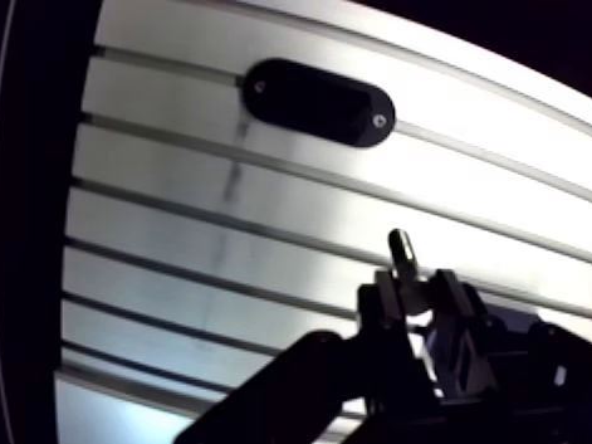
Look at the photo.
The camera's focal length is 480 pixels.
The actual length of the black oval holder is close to 0.107 m.
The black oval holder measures 0.044 m across.
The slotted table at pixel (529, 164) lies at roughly 0.341 m from the camera.
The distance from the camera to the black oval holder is 0.309 m.
